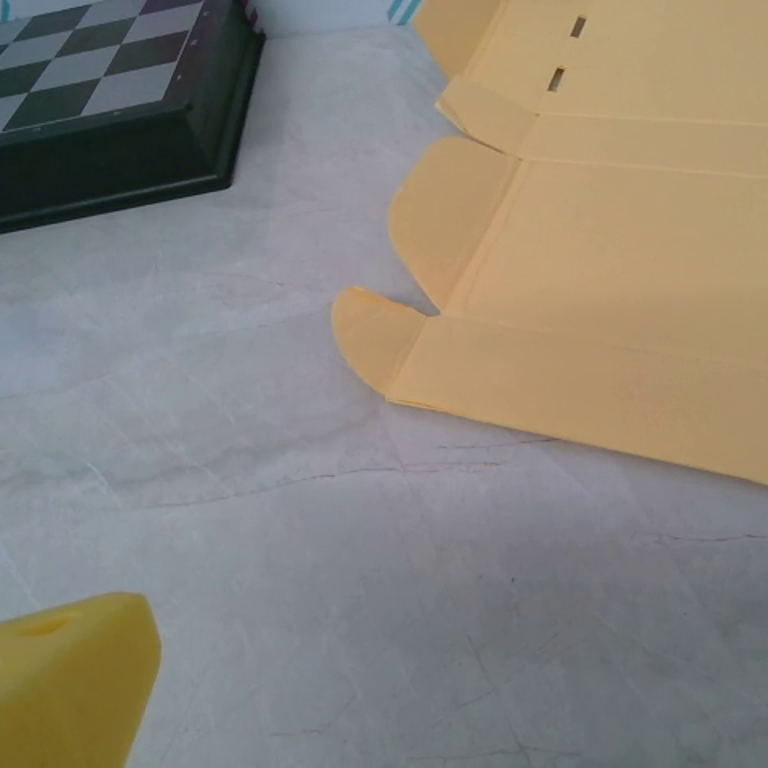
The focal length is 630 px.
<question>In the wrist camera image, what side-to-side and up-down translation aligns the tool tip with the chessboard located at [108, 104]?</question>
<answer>0.169 m left / 0.062 m up</answer>
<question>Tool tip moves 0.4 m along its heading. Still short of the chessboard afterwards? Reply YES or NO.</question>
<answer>NO</answer>
